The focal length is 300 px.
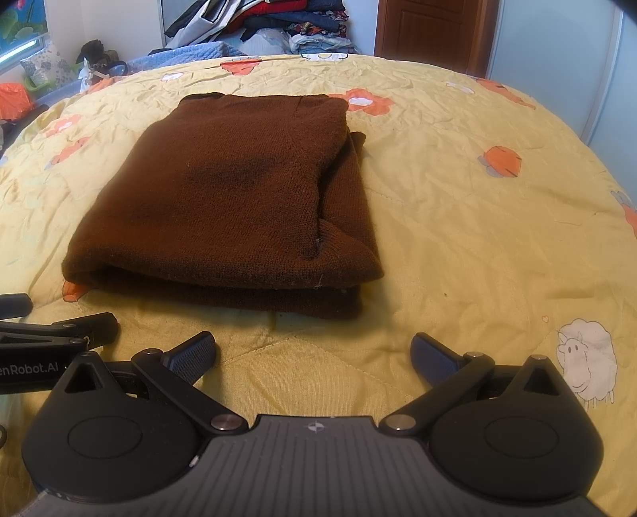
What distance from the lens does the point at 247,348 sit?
0.468ft

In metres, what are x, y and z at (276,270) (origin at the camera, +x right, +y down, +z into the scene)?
(-0.016, 0.001, 0.130)

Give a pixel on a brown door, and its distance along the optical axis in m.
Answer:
(430,28), 1.641 m

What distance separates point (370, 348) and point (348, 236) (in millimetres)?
56

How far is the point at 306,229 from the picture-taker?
139 mm

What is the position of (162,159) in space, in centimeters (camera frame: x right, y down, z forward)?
(-11.0, -7.9, 18.6)

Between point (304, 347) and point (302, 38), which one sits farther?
point (302, 38)

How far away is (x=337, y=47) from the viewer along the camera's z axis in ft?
5.158

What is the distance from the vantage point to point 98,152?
28.6 cm

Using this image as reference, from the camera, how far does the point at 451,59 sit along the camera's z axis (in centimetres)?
182.6

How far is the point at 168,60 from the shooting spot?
0.682 m

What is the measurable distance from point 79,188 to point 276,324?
0.906 feet

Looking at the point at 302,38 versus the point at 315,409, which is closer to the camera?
the point at 315,409

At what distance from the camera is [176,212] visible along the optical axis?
15.6 centimetres

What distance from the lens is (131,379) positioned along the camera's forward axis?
7.5cm

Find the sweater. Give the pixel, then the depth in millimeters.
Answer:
(231, 199), 163 millimeters

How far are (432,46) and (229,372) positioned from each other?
104.00 inches

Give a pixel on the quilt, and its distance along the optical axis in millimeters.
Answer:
(477,199), 220 millimeters

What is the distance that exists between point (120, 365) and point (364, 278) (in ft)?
0.344

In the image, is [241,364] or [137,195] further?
[137,195]
